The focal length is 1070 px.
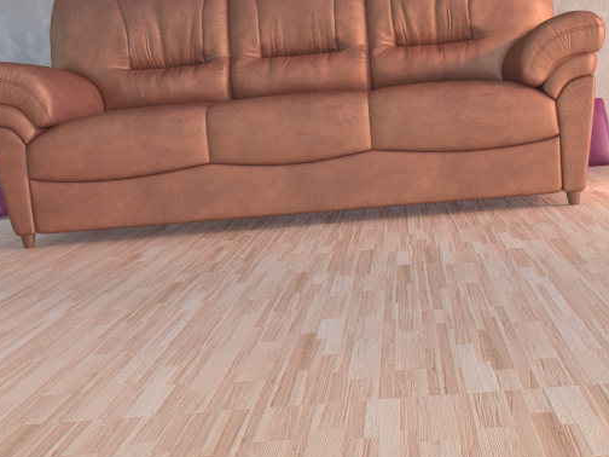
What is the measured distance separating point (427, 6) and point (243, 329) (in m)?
2.43

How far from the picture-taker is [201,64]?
4365 millimetres

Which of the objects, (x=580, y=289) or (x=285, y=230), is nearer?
(x=580, y=289)

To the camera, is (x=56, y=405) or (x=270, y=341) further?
(x=270, y=341)

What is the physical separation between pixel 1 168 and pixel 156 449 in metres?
2.50

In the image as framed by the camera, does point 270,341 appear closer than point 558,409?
No

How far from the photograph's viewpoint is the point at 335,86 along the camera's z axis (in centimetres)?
423

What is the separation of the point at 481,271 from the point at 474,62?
5.82ft

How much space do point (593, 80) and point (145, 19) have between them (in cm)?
184

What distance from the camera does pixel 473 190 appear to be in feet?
12.0

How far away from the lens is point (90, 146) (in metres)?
3.73

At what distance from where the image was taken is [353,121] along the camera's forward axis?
365 centimetres

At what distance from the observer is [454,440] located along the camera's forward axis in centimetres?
140

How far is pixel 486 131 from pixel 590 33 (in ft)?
1.54

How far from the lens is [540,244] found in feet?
9.51

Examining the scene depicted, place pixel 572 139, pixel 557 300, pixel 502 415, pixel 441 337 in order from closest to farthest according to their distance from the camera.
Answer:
pixel 502 415
pixel 441 337
pixel 557 300
pixel 572 139

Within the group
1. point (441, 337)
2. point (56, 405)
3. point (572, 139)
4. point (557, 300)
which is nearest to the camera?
point (56, 405)

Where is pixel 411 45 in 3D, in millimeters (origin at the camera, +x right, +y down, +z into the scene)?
(433, -739, 4338)

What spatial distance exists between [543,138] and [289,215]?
1.03 meters

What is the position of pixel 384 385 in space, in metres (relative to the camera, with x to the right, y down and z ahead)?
(0.13, 0.25, 1.69)

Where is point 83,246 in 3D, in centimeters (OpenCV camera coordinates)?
(-77, 6, 377)

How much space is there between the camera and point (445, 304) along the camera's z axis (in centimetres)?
225

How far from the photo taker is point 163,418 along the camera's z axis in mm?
1629
